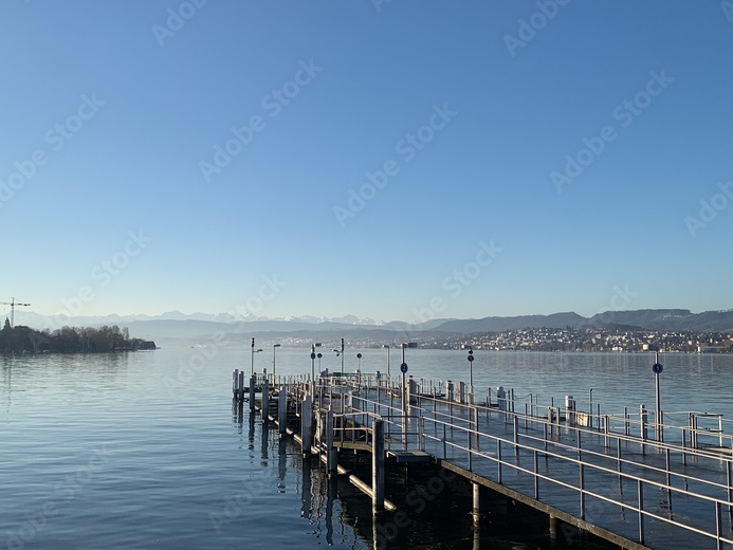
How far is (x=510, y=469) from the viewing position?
60.5 ft

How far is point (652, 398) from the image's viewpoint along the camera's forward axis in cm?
7010

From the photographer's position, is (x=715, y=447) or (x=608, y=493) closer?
(x=608, y=493)

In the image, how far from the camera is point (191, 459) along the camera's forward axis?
100ft

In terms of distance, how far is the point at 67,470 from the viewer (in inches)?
1048

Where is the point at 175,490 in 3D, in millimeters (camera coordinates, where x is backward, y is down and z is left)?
(-23710, 7331, 6514)

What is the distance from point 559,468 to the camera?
1858cm

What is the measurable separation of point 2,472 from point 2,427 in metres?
14.2

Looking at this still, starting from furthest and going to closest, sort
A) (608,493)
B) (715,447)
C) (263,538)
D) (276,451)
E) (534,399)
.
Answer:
(534,399) → (276,451) → (715,447) → (263,538) → (608,493)

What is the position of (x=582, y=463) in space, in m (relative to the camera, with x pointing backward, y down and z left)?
(-13.62, 3.56, -4.04)

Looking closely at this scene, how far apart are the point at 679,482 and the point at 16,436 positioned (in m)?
31.6

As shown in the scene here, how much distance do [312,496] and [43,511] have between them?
28.3 feet

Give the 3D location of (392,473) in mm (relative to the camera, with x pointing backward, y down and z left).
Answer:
(-26554, 7417, -966)

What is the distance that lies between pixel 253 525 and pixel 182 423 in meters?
25.4

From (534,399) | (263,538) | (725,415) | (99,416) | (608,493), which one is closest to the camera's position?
(608,493)

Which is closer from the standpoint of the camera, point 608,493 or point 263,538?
point 608,493

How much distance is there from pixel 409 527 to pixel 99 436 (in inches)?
890

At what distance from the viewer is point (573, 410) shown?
29.1 m

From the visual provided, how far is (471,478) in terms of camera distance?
17758 millimetres

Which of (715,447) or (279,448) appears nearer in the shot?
(715,447)

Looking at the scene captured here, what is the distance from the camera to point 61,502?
69.4ft

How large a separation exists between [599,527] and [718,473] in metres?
7.43

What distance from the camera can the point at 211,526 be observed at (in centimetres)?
1931
